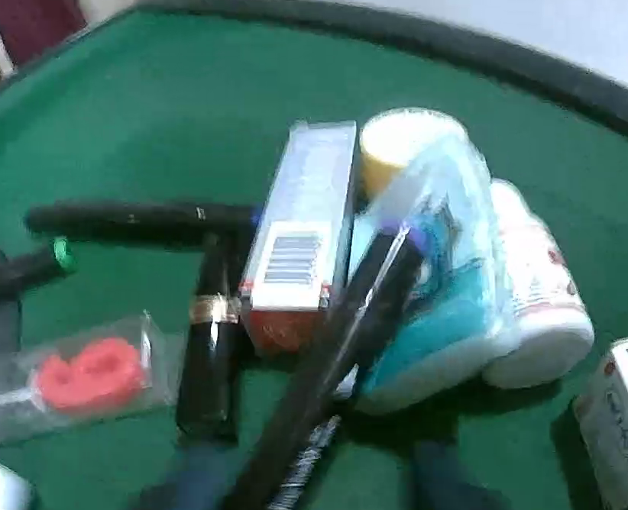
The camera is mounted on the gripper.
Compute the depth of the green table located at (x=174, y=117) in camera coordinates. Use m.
roughly 0.299 meters

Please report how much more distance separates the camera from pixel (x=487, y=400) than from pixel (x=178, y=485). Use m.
roughly 0.052 meters

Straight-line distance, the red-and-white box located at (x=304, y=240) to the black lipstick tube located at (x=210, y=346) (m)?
roughly 0.048 meters

